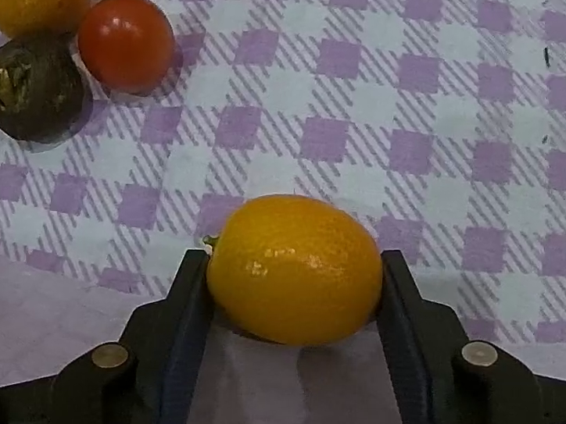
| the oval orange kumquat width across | 41 mm |
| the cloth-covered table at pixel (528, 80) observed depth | 145 mm |
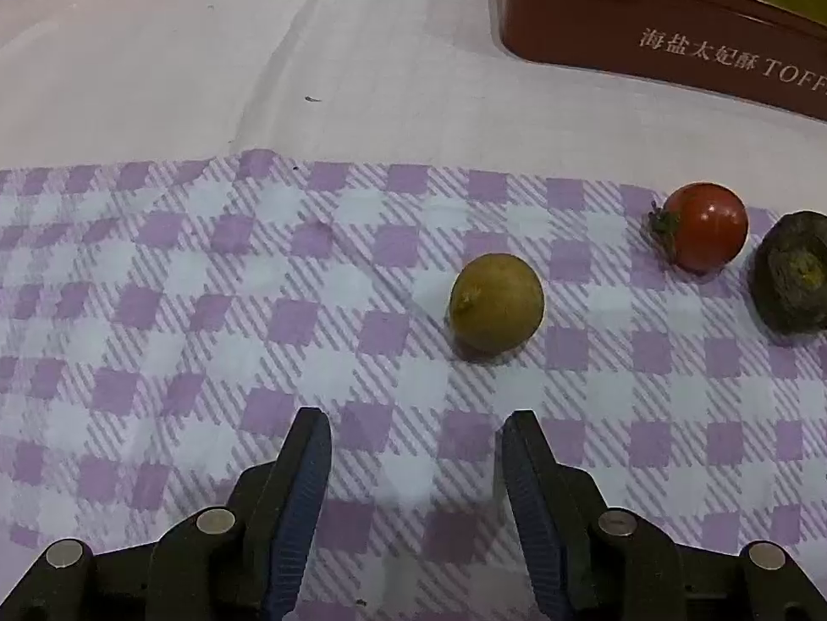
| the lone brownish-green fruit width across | 24 mm |
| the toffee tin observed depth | 173 mm |
